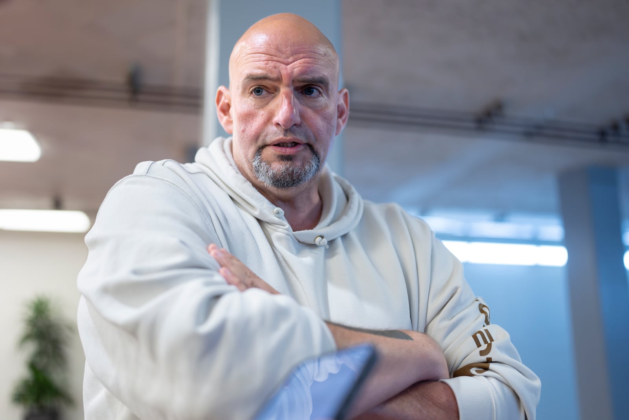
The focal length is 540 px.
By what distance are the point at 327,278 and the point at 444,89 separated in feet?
11.8

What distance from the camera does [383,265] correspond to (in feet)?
4.24

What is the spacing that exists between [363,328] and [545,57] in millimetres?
3658

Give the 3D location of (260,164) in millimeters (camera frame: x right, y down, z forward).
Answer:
(-125, -106, 1269)

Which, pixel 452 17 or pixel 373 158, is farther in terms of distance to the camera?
pixel 373 158

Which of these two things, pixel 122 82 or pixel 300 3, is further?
pixel 122 82

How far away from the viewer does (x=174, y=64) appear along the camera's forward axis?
13.0ft

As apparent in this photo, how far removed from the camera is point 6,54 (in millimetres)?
3752

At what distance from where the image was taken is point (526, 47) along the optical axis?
151 inches

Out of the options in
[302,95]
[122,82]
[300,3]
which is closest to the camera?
[302,95]

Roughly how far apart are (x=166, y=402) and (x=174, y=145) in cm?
484

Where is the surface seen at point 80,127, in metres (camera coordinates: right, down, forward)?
(-2.12, -0.74, 4.90)

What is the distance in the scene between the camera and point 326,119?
131 cm

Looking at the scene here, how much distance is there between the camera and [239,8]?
197cm

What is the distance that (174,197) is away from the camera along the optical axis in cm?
101

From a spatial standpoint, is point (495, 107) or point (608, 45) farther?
point (495, 107)

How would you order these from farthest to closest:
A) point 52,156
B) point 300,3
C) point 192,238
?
point 52,156
point 300,3
point 192,238

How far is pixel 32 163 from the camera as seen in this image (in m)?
5.76

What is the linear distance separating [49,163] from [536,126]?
4.97 metres

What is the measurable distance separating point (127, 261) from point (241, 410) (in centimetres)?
29

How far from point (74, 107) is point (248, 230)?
3893mm

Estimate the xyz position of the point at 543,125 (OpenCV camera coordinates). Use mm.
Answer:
(2195, -806, 5203)

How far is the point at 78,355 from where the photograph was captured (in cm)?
855
